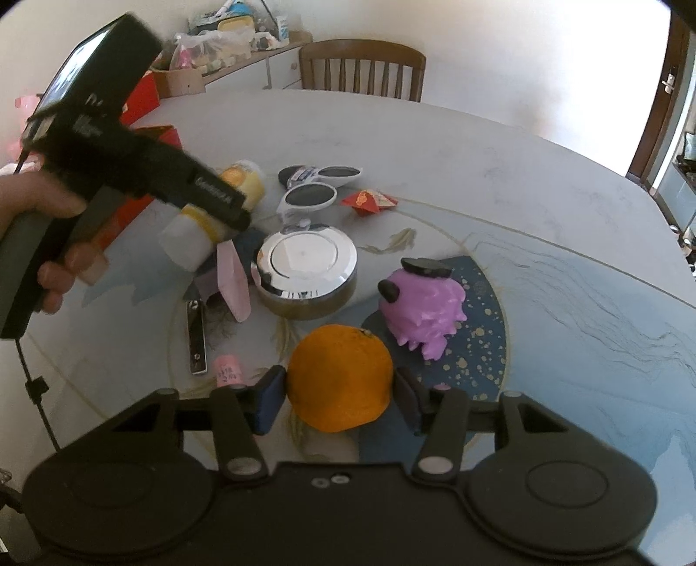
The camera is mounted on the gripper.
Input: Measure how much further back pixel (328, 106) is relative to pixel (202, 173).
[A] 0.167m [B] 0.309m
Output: B
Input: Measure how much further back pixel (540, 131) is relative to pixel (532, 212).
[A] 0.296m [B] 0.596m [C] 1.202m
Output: B
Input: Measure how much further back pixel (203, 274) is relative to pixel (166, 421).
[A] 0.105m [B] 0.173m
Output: B
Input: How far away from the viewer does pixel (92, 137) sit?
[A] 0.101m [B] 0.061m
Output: A
